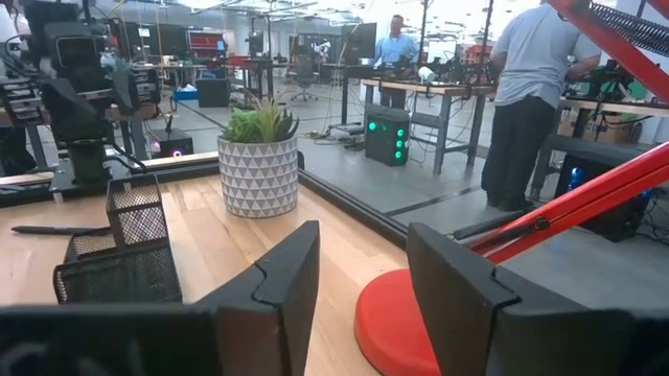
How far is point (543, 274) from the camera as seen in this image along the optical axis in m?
1.82

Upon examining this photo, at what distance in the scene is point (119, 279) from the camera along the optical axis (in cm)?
33.4

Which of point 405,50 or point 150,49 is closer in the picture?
point 405,50

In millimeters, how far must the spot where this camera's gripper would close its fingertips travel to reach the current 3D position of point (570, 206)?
212

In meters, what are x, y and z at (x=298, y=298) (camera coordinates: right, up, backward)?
(-0.007, -0.023, -0.071)

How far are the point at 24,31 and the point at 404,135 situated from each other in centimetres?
307.4

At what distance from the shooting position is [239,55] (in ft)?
14.20

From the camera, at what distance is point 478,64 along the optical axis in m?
3.14

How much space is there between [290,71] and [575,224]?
449.8 cm

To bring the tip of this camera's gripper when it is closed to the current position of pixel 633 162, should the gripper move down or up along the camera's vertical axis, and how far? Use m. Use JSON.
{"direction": "up", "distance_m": 0.036}

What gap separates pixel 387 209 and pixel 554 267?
3.603 feet

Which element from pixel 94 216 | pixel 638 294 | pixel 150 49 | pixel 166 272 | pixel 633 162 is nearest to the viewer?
pixel 633 162

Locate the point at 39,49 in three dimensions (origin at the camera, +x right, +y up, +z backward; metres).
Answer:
(-0.407, 0.191, -0.464)

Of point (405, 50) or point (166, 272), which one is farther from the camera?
point (405, 50)

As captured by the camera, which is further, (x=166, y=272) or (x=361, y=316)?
(x=166, y=272)

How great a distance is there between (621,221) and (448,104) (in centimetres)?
146.9

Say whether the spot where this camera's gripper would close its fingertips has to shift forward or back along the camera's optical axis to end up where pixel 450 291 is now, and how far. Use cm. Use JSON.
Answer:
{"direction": "back", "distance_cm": 3.2}

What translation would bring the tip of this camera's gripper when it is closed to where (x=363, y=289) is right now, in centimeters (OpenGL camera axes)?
(2.0, -8.8, -24.5)

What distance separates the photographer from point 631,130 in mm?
2687

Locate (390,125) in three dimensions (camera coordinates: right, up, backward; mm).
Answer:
(550, 607, -3325)

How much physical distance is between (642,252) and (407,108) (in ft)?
7.29

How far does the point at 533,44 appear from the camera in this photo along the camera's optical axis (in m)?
2.01

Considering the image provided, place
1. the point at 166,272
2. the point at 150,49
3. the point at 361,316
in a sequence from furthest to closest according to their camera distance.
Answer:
the point at 150,49 → the point at 166,272 → the point at 361,316

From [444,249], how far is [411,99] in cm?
364.8

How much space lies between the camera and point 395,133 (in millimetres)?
3298

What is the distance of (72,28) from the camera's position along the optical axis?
1.495ft

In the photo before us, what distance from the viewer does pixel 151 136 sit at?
2.71 m
